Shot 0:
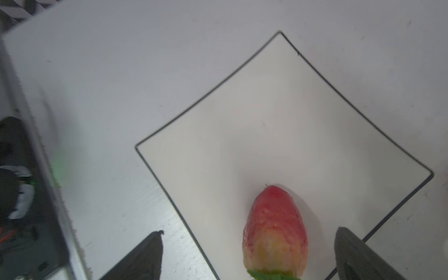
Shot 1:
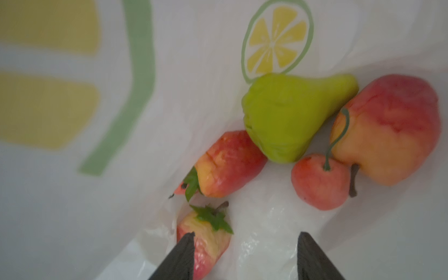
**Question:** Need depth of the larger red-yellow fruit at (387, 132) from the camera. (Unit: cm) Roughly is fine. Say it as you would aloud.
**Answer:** Ten centimetres.

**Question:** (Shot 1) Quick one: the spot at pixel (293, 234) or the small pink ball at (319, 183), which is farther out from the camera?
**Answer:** The spot at pixel (293, 234).

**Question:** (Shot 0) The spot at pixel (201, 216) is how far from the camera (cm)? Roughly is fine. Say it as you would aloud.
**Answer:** Twenty centimetres.

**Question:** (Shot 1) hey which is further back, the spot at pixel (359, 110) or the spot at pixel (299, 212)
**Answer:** The spot at pixel (299, 212).

